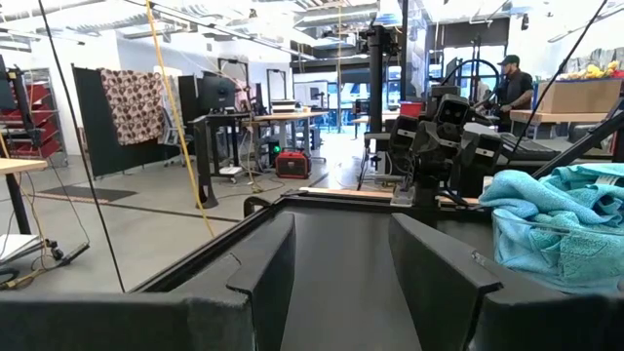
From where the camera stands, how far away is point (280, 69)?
5.92 m

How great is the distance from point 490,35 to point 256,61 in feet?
13.46

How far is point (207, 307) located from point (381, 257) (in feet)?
1.78

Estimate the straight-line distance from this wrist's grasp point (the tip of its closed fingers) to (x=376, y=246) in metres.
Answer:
0.51

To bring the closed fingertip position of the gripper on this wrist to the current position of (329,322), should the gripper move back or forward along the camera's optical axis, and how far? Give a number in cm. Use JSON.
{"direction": "forward", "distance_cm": 28.5}

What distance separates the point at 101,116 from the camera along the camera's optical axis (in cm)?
484.5

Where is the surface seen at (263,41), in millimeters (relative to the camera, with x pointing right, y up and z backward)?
(-924, 2496, -5717)

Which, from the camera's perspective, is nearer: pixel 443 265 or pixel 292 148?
pixel 443 265

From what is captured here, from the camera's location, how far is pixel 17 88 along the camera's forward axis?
2.03 meters

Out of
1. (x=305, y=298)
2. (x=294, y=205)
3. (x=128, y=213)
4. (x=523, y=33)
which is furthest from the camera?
(x=523, y=33)

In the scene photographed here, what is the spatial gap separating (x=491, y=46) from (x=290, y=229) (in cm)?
641.6

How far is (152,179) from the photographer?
16.128 feet

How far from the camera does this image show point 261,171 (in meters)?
5.06

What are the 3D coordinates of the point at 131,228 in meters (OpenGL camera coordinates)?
(-1.746, -0.474, -2.985)

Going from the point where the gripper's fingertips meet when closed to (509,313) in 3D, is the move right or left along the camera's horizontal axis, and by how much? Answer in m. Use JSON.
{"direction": "right", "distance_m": 0.022}

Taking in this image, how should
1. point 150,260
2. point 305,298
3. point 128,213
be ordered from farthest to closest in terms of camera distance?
point 128,213, point 150,260, point 305,298

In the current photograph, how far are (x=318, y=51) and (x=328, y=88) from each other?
75.5 cm

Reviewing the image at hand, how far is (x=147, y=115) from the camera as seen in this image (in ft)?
18.24

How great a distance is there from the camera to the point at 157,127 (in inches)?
226.65

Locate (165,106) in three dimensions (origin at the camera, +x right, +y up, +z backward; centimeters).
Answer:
(-276.7, 133.5, -582.4)

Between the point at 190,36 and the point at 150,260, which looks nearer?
the point at 150,260

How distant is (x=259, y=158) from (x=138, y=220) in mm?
2158

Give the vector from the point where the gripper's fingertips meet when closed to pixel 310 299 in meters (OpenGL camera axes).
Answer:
(-0.016, -0.151, -0.333)

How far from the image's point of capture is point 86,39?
17.506 feet

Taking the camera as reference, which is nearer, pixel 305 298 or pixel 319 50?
pixel 305 298

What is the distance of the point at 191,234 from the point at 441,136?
2.67m

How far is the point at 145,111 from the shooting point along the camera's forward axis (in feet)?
18.18
